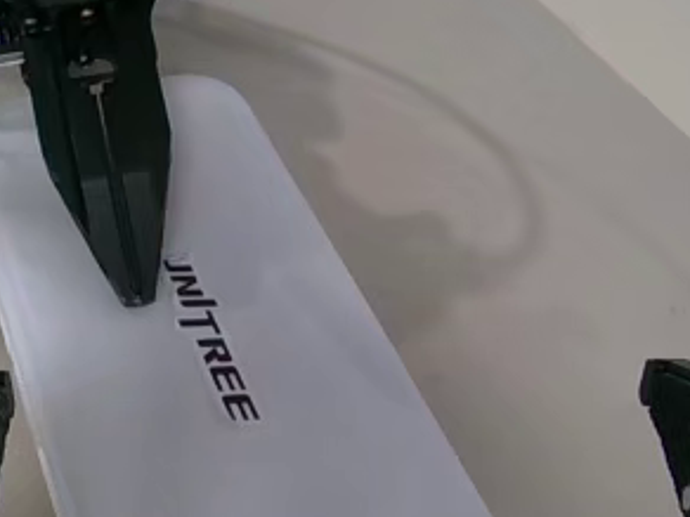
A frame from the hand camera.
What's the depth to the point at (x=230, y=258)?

Approximately 0.239 m

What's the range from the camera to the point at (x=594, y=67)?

Approximately 0.377 m

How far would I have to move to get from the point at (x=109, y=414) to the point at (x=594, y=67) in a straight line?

Approximately 0.255 m

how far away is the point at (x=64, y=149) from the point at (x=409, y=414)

Approximately 0.101 m

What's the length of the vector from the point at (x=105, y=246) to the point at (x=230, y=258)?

Approximately 0.035 m

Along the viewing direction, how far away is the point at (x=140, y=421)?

Approximately 0.199 m

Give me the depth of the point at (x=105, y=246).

Approximately 0.217 m

